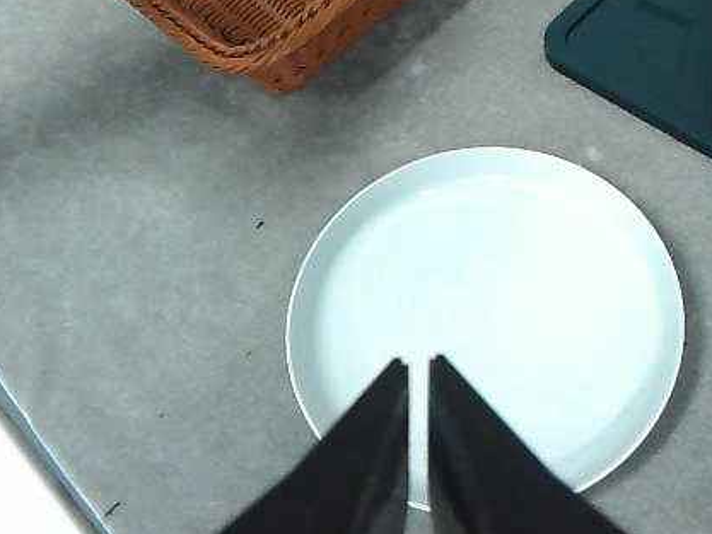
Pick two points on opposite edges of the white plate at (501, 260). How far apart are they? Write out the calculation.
Real size ~ 18.3 cm
Edges: (288, 347), (679, 300)
Size in the image = sqrt((679 - 288)**2 + (347 - 300)**2) = 394 px
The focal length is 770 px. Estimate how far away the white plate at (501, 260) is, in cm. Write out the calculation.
Depth = focal length * real size / size in the image = 770 * 18.3 / 394 = 35.8 cm
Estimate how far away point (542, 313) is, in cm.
36.9
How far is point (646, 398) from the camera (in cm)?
33.3
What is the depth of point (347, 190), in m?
0.434
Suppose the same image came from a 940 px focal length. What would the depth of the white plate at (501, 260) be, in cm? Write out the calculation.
Depth = focal length * real size / size in the image = 940 * 18.3 / 394 = 43.7 cm
